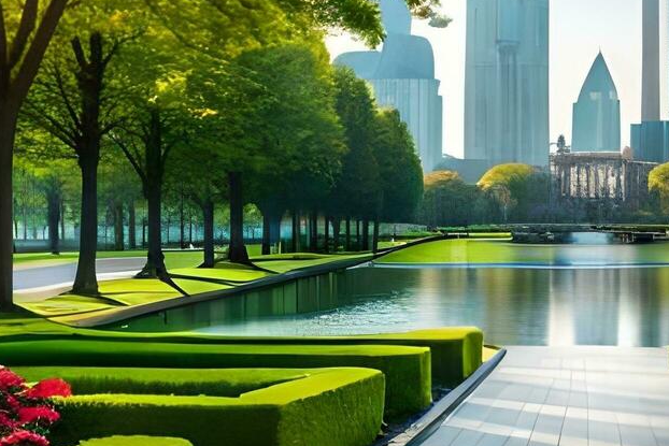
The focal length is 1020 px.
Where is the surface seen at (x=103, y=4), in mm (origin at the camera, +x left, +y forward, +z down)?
(4649, 21623, -4487)

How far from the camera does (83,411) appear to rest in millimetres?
8493

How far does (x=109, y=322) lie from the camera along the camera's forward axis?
2612cm

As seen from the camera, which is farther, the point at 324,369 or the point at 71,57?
the point at 71,57

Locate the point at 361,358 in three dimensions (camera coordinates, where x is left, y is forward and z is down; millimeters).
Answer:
(-355, 12366, 1637)

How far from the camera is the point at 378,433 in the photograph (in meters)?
10.9

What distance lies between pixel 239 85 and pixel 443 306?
11.5 meters

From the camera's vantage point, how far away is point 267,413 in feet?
26.7

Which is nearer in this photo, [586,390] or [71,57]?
[586,390]

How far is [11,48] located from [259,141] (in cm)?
1973

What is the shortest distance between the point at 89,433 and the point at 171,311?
77.5ft

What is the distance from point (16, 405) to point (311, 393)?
2354 mm

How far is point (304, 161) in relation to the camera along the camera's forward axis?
4807cm

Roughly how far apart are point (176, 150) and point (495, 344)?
78.4ft

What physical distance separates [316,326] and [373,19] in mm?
10535

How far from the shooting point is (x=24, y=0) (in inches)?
934

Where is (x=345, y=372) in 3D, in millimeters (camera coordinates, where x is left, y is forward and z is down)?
(-138, 10549, 1537)

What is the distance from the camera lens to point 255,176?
2138 inches

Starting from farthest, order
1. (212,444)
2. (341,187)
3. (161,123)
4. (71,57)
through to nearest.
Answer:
(341,187) → (161,123) → (71,57) → (212,444)

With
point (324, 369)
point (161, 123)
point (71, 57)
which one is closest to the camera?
point (324, 369)

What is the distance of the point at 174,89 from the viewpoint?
32.6 metres

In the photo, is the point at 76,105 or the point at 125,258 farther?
the point at 125,258

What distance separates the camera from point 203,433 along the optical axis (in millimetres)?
8241
